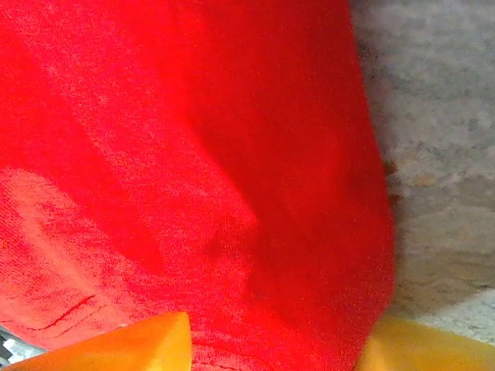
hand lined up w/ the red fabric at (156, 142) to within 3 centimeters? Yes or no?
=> No.
